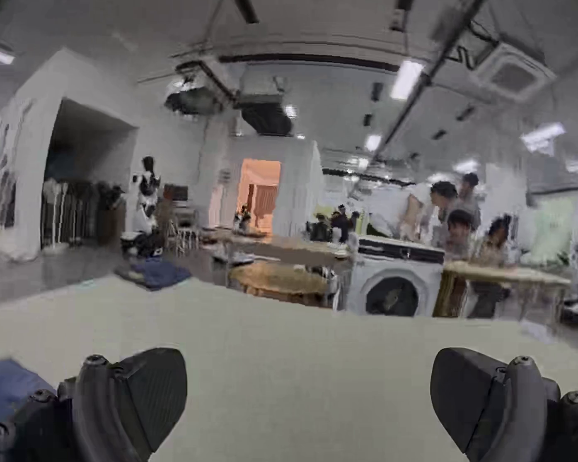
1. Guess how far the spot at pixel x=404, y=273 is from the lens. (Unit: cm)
approximately 127.6 cm
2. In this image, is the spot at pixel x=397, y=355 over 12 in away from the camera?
yes
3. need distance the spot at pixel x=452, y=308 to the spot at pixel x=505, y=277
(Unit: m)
approximately 0.838 m
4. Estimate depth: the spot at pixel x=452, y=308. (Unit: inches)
approximately 73.2 in
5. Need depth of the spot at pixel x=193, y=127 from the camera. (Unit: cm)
approximately 557.0 cm
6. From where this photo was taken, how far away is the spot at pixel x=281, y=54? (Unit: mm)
approximately 3364 mm
